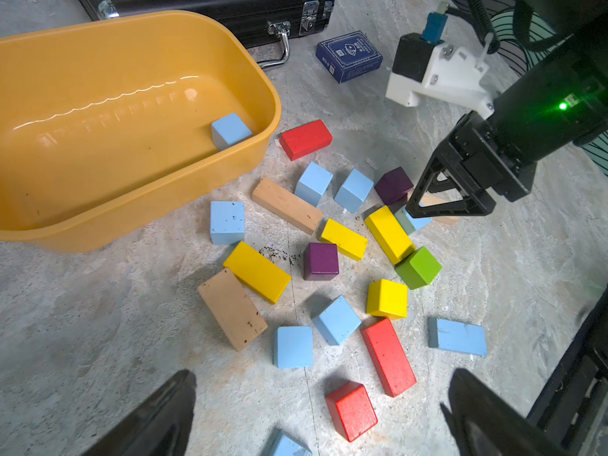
Would the gripper have to move left or right to meet the yellow bin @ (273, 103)? left
How far past the fingertips, in the pointing direction, is the navy card box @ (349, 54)? Measure in centimetres. Just the number. 38.7
Move the jaws to point at the red cube: how far each way? Measure in centimetres. right by 2.3, down by 12.5
Relative to the gripper, is the navy card box on the left? No.
Approach-axis distance from fingertips to the yellow bin, please. Measure in centimetres. Just the number. 21.9
Does the TCP fall short of the red cube after 3.9 centimeters along its heading? Yes.
